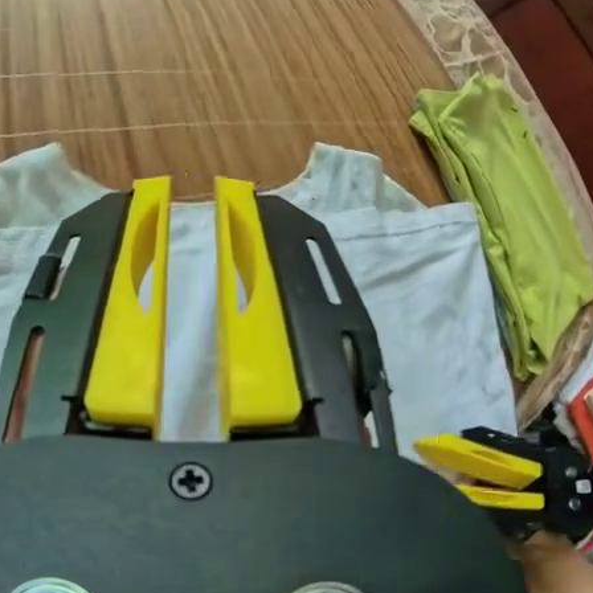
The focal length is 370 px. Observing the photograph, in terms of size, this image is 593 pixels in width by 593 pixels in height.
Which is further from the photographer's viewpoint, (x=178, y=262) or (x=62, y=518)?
(x=178, y=262)

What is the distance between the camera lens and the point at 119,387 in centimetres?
6.6

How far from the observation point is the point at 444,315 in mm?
437

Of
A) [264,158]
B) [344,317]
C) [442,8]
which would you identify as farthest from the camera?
[442,8]

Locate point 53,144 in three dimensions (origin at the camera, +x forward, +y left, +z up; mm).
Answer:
(210, 171, 102)

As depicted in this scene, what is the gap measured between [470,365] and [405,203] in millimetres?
209

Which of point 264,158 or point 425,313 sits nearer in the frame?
point 264,158

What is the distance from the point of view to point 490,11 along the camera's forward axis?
0.724 m

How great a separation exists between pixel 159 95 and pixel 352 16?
1.461 feet

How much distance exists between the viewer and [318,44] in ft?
1.459

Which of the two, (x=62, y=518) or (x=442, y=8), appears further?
(x=442, y=8)

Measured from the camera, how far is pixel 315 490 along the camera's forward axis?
0.058 m

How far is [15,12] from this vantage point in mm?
206

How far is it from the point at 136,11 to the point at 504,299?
1.936 feet

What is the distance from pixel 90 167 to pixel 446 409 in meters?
0.427

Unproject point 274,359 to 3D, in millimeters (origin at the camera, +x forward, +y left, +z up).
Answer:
(79, 4, -13)

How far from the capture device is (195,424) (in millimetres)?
256

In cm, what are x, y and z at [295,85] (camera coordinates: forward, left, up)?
(39.4, -0.9, 24.3)

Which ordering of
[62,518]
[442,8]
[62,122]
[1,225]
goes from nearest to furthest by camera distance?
[62,518]
[1,225]
[62,122]
[442,8]

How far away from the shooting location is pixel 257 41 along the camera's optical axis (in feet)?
1.236

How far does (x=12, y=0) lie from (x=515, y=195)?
2.436 ft

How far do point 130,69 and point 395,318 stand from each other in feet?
1.167

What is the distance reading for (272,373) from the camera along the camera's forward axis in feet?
0.251
